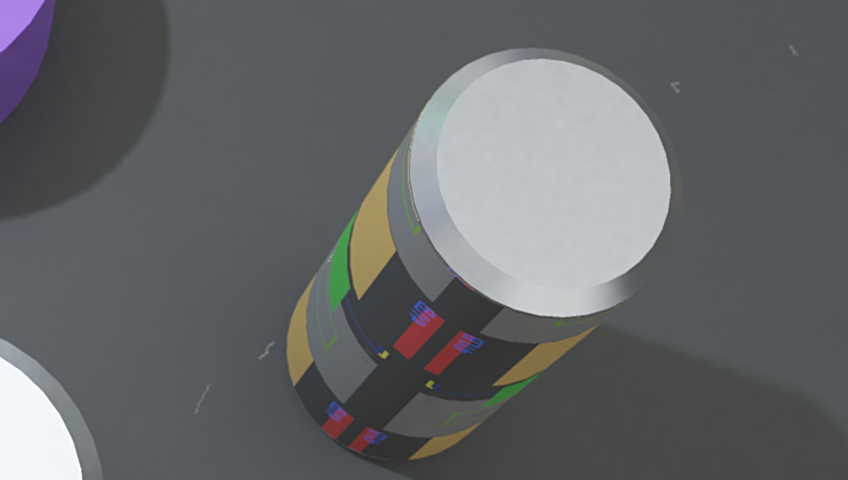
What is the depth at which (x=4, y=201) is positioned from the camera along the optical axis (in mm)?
471

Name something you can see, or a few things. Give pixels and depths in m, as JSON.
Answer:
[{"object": "can", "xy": [484, 251], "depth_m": 0.351}]

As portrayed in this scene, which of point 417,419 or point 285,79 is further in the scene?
point 285,79

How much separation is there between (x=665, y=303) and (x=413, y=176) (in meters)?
0.17

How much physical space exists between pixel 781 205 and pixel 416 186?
194 mm

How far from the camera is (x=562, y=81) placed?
14.38 inches

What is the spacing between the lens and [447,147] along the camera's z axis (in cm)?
35.5

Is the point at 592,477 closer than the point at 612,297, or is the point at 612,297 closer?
the point at 612,297

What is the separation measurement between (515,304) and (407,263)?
0.085 feet

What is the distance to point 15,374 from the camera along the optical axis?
33.5cm

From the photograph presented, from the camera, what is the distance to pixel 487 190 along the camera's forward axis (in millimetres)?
355

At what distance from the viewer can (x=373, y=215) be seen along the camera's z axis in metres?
0.39

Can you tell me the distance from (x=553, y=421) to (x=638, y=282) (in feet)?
0.44

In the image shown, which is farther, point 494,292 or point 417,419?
point 417,419

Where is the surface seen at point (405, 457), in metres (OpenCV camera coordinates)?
(-0.004, 0.052, 0.467)

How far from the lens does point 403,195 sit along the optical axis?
14.20 inches

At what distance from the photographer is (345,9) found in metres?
0.51

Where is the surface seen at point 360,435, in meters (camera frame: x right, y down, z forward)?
(-0.015, 0.045, 0.455)
